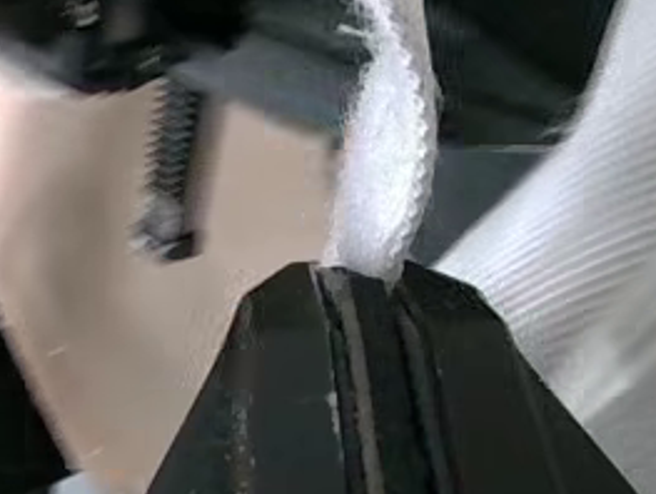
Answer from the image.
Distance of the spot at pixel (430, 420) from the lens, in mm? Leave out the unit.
68
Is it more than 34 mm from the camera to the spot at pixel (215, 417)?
yes
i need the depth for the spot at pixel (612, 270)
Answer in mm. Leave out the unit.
99
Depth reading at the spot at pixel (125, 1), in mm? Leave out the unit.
157
